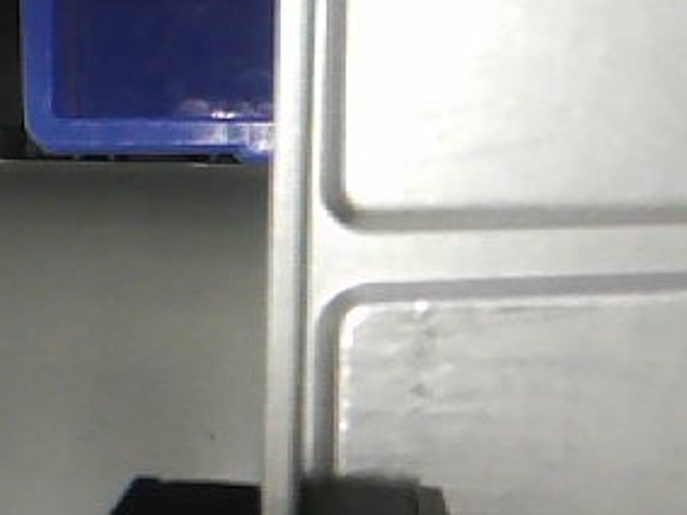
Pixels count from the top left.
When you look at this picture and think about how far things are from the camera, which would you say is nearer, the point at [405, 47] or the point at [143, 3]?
the point at [405, 47]

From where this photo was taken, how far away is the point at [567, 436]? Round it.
13 cm

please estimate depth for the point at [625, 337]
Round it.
13 cm

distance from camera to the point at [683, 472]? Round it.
14 cm

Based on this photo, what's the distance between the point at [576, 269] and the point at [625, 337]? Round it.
1 cm

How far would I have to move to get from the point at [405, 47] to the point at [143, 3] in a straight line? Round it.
73 cm

